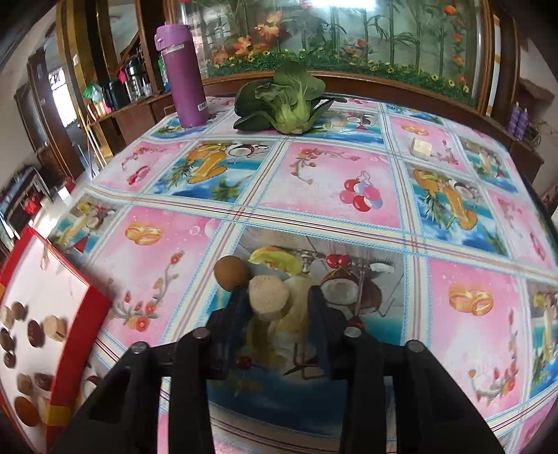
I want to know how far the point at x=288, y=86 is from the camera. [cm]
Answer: 22.4 cm
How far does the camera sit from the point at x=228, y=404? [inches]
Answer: 3.5 in
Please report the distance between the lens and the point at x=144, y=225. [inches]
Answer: 7.2 in
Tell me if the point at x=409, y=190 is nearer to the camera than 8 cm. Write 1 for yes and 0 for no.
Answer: 0
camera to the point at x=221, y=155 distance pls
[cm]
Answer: 25.2 cm
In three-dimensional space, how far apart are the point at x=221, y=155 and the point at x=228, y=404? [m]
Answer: 0.257 m
